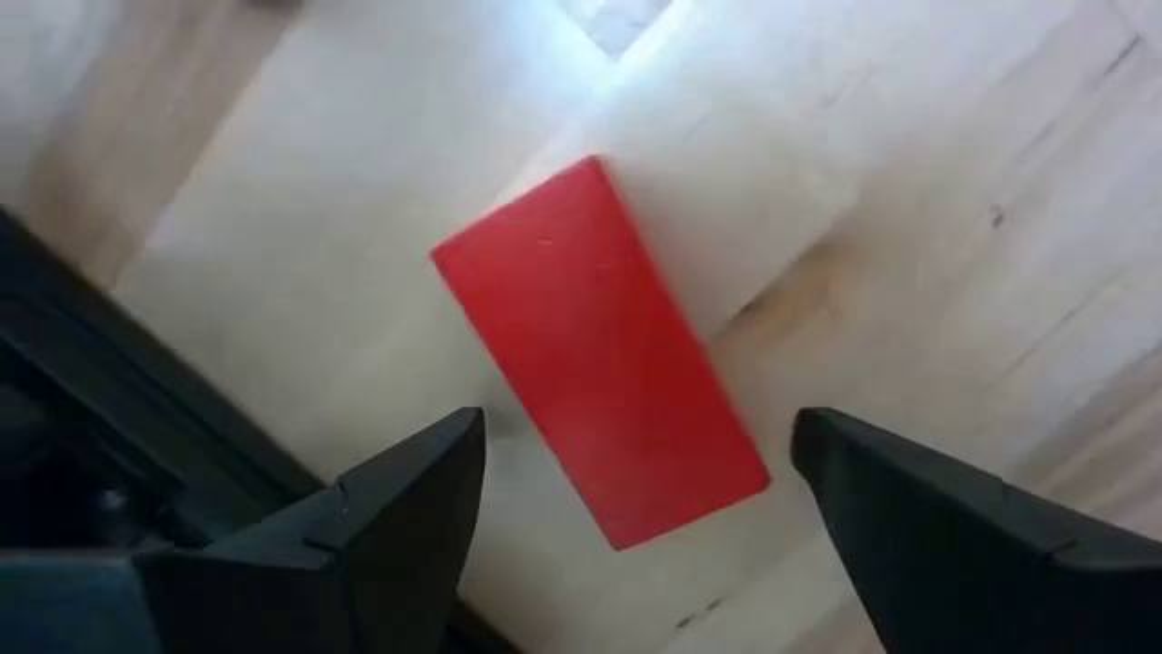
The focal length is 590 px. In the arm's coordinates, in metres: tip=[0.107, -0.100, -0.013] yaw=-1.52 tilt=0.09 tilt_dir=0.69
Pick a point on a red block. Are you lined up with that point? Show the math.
Red block: pixel (600, 349)
Where the gripper would land: (640, 435)
Offset right in the picture ≈ -0.007 m
Offset up in the picture ≈ 0.021 m
Picture right, in the arm's axes = (cos(yaw), sin(yaw)) = (cos(-1.52), sin(-1.52)) = (0.051, -0.999)
Picture up, in the arm's axes = (-sin(yaw), cos(yaw)) = (0.999, 0.051)
Move = offset right × picture right + offset up × picture up = -0.007 × (0.051, -0.999) + 0.021 × (0.999, 0.051) = (0.021, 0.008) m
Target = tip + move = (0.107, -0.100) + (0.021, 0.008) = (0.128, -0.092) m
Length of the move = √(0.021² + 0.008²) = 0.022 m
Lined up (within 0.02 m)? 0.022 ≥ 0.02, so no
